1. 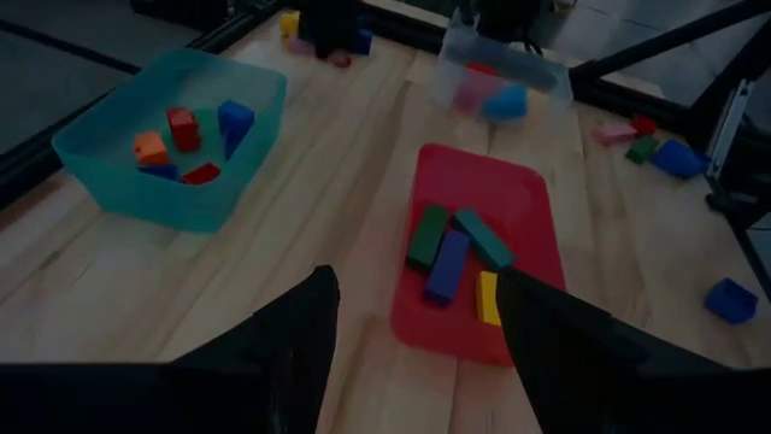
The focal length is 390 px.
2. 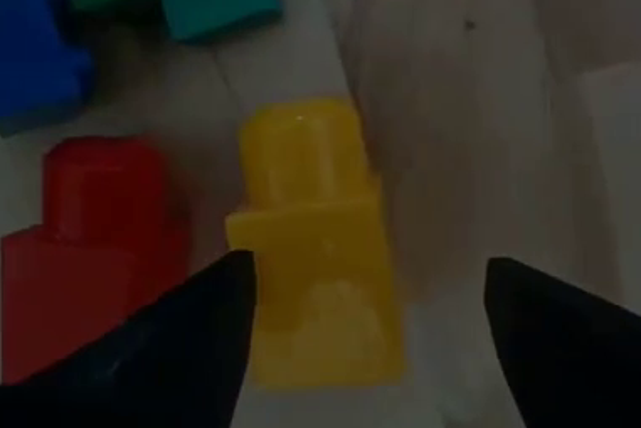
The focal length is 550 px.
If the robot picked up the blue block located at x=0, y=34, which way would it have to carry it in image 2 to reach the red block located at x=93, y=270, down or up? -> down
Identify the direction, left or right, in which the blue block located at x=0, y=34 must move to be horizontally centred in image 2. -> right
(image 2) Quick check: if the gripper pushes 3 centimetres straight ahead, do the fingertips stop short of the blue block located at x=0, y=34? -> No.
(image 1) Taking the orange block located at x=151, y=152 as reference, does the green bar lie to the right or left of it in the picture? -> right
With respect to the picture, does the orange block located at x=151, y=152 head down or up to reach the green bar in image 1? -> down
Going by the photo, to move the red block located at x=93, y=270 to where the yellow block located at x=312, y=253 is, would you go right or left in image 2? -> right
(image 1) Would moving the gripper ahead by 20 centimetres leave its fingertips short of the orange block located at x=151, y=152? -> Yes.
